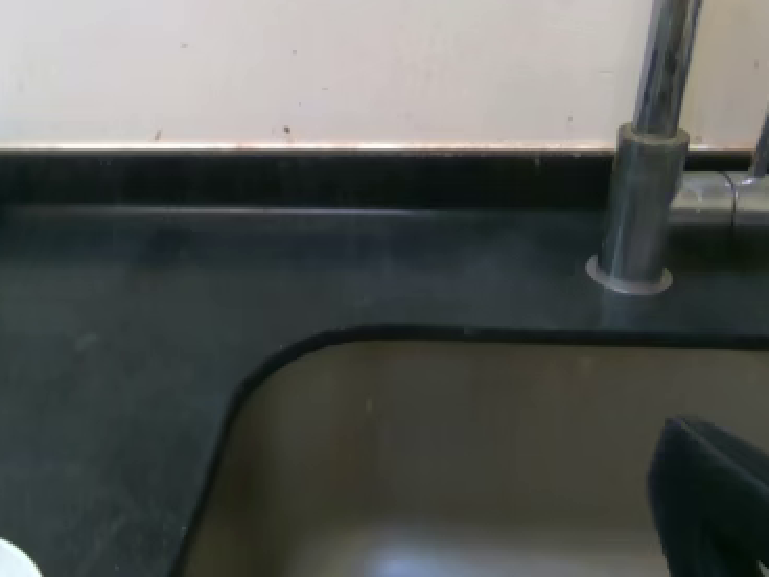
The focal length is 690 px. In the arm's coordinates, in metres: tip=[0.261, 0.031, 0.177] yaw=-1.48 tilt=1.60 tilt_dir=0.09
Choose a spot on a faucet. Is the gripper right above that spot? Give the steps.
Faucet: at (665, 55)
Going straight down, the gripper lands: below the image
Error right in the image ≈ 0.166 m
Error up in the image ≈ 0.277 m
Image right, in the arm's axes = (cos(yaw), sin(yaw)) = (cos(-1.48), sin(-1.48)) = (0.091, -0.996)
Image up, in the arm's axes = (-sin(yaw), cos(yaw)) = (0.996, 0.091)
Move = error right × image right + error up × image up = 0.166 × (0.091, -0.996) + 0.277 × (0.996, 0.091) = (0.291, -0.140) m
Target = tip + move = (0.261, 0.031) + (0.291, -0.140) = (0.552, -0.109) m
Distance to move = √(0.291² + (-0.140)²) = 0.323 m
Lined up (within 0.02 m)? 0.323 ≥ 0.02, so no
